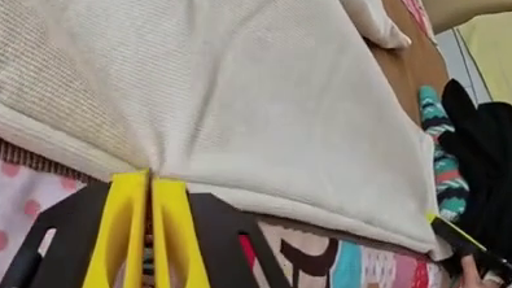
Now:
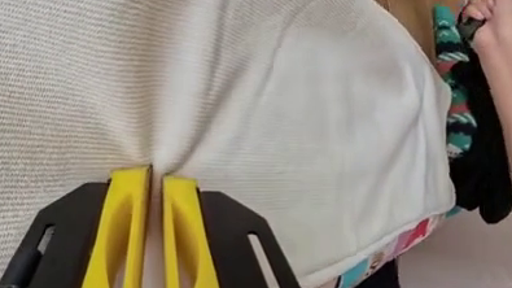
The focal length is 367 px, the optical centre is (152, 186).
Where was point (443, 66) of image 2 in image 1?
[431, 138]
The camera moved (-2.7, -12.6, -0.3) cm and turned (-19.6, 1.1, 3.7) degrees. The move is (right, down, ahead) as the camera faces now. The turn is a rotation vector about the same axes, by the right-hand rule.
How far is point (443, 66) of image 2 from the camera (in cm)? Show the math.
In image 1: (431, 138)
Lens distortion: too large to triangulate
Depth: about 66.3 cm
